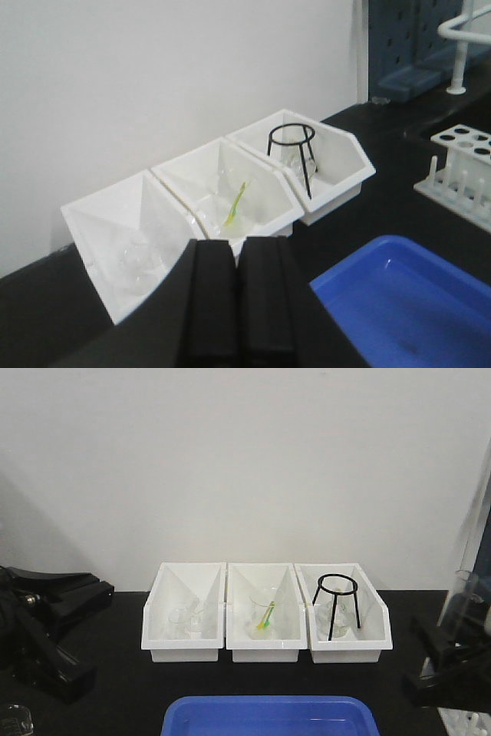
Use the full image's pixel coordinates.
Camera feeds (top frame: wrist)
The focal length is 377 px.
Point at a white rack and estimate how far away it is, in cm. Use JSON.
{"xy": [460, 166], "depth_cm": 60.5}
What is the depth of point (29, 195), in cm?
63.7
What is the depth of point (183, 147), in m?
0.767
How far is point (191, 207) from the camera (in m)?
0.553
